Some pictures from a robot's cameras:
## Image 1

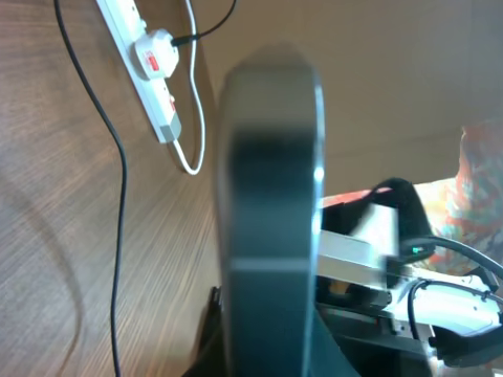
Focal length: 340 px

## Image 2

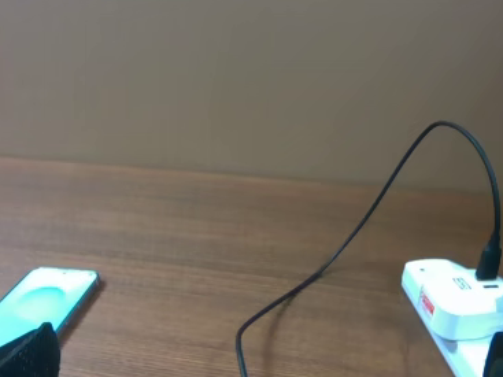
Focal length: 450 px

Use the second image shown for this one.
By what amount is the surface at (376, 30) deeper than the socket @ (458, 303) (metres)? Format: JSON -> {"answer_m": 0.225}
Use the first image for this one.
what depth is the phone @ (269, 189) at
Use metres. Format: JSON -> {"answer_m": 0.049}
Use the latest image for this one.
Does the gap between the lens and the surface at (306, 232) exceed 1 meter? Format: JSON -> {"answer": false}
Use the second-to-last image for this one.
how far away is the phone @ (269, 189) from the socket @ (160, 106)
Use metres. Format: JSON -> {"answer_m": 0.452}
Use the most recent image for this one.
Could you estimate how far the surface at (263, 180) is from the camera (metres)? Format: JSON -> {"answer_m": 0.628}
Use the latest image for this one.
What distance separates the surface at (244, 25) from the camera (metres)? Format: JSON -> {"answer_m": 0.558}
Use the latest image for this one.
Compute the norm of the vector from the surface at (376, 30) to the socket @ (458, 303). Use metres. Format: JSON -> {"answer_m": 0.354}
